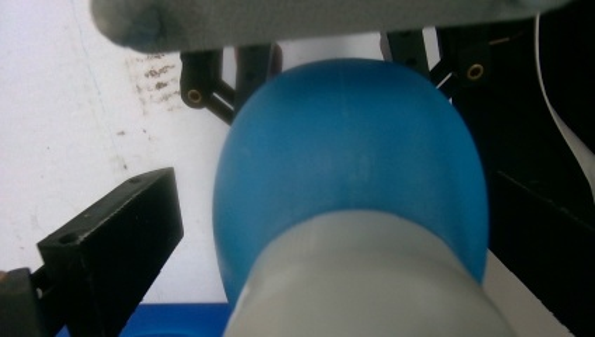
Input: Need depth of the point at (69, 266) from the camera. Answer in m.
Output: approximately 0.073 metres
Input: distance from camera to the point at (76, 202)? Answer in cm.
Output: approximately 30.3 centimetres
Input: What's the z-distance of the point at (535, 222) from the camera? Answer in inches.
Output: approximately 3.5 inches
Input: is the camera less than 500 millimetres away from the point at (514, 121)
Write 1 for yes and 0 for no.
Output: 1
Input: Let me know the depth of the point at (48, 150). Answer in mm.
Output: approximately 291 millimetres
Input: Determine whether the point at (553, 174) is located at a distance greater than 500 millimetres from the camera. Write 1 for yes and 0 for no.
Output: 0
